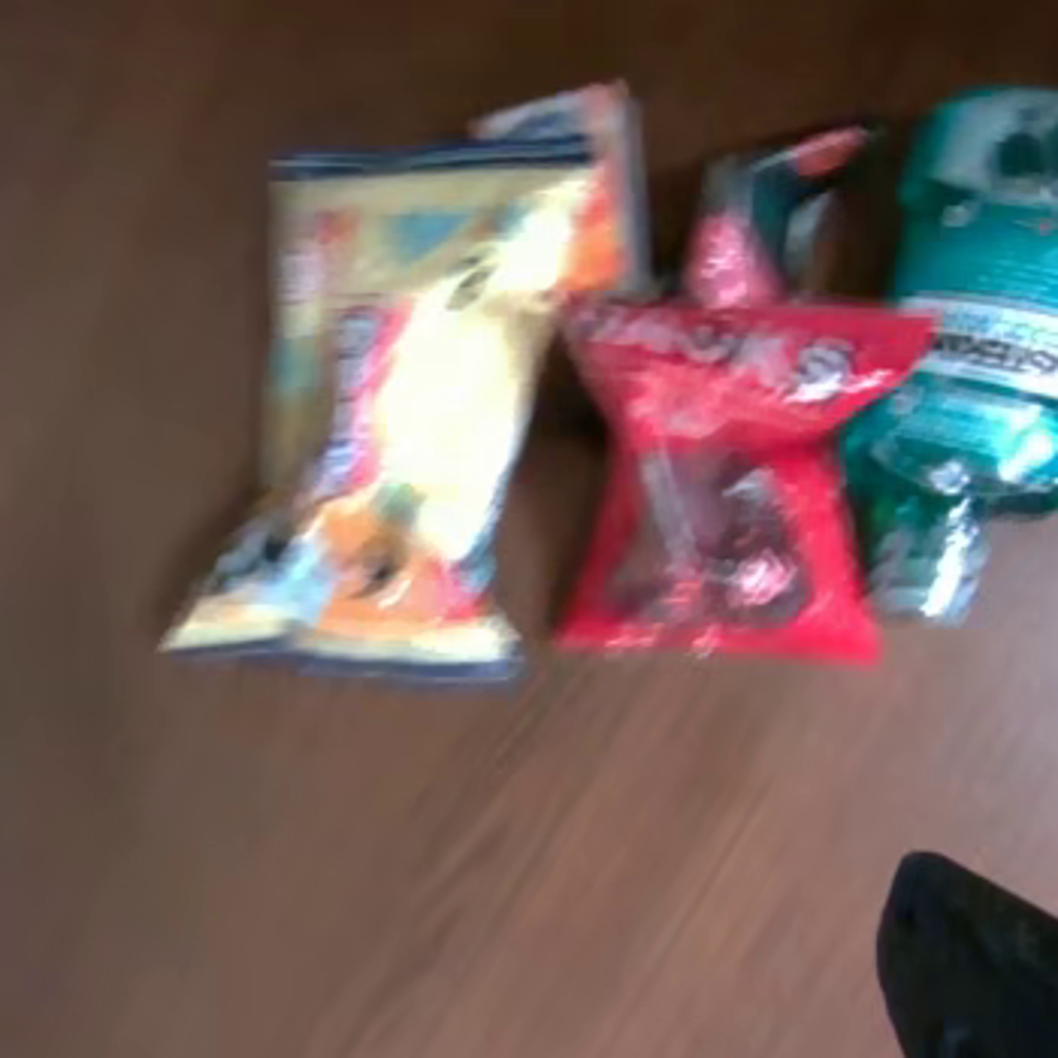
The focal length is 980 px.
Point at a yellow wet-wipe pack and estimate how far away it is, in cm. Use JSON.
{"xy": [427, 231], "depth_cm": 38.7}
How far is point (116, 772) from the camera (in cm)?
44.5
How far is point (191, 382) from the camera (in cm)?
44.2
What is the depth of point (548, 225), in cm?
36.7
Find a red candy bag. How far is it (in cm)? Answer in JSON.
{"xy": [730, 388], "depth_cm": 33.3}
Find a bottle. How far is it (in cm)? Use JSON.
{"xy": [1038, 176], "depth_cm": 31.6}
